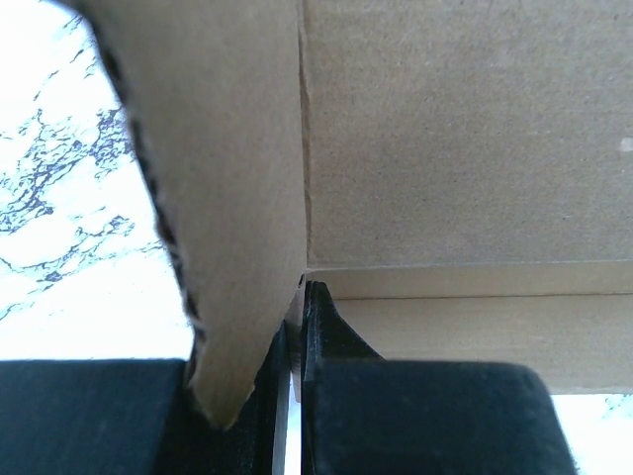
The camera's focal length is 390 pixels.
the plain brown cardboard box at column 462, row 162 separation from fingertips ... 81 mm
